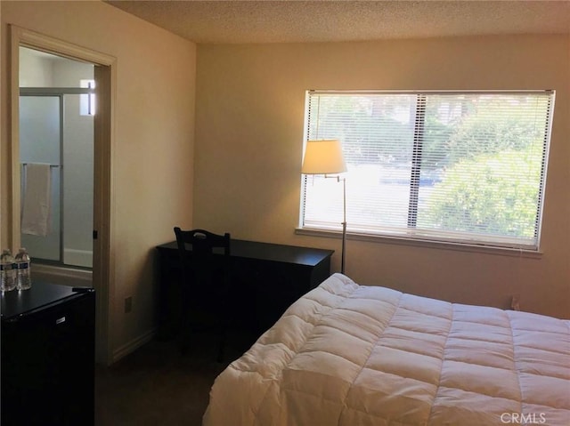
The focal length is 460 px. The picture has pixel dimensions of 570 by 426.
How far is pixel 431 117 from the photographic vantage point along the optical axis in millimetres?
3398

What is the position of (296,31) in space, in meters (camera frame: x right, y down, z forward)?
(0.08, -1.31, 3.29)

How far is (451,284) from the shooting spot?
3.39m

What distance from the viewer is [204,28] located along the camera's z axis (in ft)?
11.0

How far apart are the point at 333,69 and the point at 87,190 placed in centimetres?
284

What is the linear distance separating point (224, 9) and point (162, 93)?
92 cm

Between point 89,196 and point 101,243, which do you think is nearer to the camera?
point 101,243

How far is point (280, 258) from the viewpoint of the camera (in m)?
3.30

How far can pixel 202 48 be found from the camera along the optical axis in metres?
3.85

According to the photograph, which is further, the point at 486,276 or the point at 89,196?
the point at 89,196

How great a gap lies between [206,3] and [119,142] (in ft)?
3.53

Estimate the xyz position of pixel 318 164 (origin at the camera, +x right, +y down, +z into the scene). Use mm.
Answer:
(238, -342, 3254)

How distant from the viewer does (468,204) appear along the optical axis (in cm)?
337

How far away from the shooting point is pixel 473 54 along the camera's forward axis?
322 centimetres

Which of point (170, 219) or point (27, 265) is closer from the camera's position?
point (27, 265)

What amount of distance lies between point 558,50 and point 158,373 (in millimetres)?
3460

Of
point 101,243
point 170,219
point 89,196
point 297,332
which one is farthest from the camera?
point 89,196

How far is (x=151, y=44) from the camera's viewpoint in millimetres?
3326

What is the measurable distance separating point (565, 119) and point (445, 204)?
0.96m

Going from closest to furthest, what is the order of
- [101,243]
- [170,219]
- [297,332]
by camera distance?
[297,332] → [101,243] → [170,219]

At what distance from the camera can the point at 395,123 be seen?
3482 mm

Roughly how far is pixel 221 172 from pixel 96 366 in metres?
1.77

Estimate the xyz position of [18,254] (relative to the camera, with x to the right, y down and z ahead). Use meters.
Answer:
(-1.20, 0.19, 2.06)
